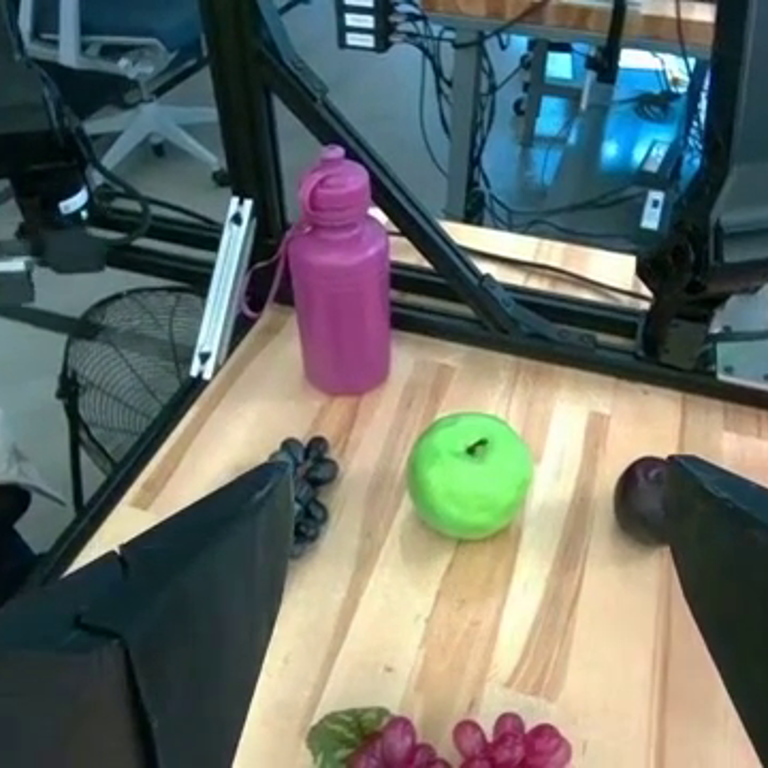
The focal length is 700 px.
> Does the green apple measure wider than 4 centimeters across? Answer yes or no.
Yes.
